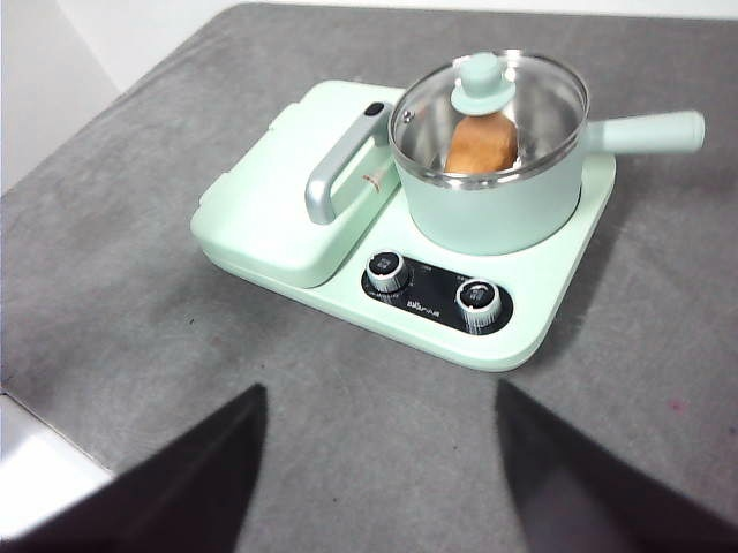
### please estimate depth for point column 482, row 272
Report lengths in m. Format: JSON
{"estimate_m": 0.429}

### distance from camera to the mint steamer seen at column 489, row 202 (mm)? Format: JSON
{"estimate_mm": 387}

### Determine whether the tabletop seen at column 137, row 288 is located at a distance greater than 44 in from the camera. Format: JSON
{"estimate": false}

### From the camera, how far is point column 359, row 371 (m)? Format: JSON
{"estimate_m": 0.463}

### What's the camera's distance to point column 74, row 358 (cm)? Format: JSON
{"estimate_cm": 55.7}

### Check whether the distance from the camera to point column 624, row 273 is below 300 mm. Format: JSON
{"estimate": false}

